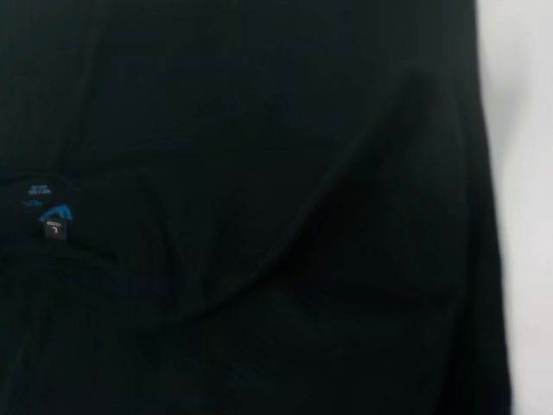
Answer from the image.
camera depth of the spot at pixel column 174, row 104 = 34 centimeters.
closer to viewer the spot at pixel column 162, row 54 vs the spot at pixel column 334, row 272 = The spot at pixel column 334, row 272.
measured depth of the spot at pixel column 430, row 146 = 25 centimeters.
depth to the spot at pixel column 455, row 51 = 27 centimeters.
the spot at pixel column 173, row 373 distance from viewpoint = 27 centimeters.
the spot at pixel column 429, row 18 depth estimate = 28 centimeters.
